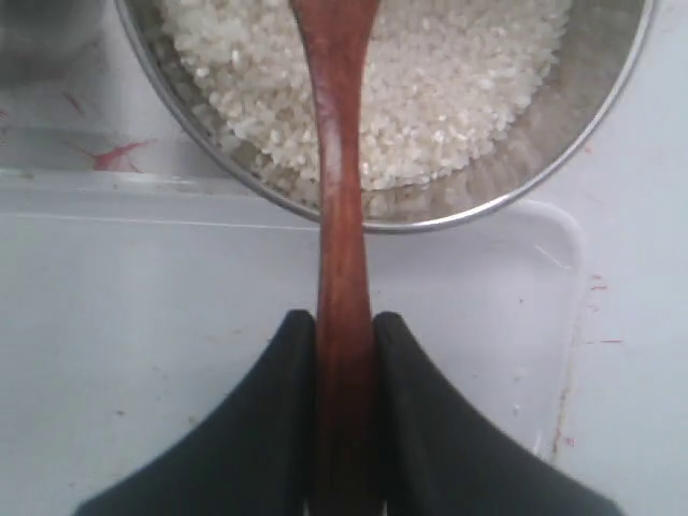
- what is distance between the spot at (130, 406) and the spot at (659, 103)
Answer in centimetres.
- 25 cm
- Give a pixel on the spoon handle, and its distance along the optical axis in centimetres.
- (341, 216), 10 cm
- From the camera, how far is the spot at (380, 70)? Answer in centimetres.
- 16 cm
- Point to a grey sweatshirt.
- no grey sweatshirt in this image
